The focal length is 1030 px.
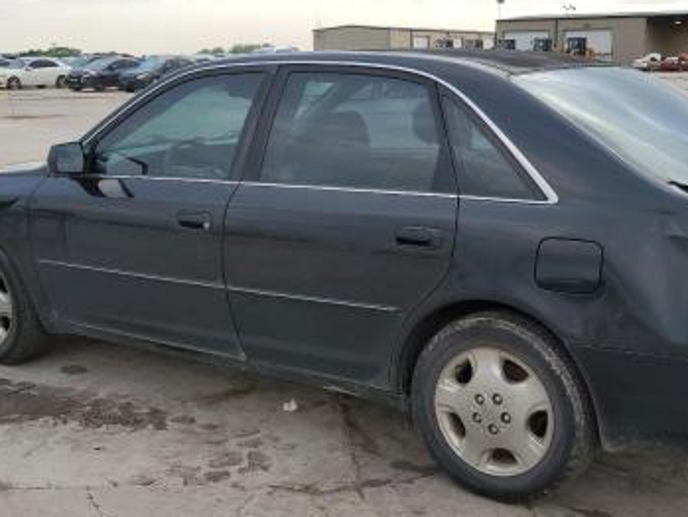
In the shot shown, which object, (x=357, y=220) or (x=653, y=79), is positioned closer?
(x=357, y=220)

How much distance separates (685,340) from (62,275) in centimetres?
298

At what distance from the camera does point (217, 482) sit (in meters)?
3.94

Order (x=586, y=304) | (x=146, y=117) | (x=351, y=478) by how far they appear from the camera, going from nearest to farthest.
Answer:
1. (x=586, y=304)
2. (x=351, y=478)
3. (x=146, y=117)

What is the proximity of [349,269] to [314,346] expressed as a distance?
0.39 metres

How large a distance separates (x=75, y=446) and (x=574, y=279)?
2.22 meters

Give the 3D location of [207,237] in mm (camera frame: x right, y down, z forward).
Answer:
(-557, -84, 4280)

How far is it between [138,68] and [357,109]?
42092 mm

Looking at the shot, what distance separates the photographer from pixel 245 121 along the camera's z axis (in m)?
4.33

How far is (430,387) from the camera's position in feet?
12.3

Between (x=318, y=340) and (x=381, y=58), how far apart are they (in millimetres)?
1126

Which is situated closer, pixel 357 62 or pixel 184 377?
pixel 357 62

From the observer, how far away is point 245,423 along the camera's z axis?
14.9ft

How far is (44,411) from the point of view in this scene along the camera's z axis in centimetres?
472

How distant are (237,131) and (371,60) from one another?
66 cm

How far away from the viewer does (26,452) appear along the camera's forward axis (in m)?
4.24

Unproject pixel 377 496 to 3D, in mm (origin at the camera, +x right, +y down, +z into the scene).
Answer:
(124, 881, 3799)

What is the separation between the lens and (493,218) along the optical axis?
11.5ft

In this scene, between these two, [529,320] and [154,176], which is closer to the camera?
[529,320]

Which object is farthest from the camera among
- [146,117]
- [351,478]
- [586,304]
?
[146,117]

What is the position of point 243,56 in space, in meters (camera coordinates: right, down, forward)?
(-0.42, -0.85, 4.43)

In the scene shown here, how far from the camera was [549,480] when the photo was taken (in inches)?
138

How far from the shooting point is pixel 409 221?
369cm
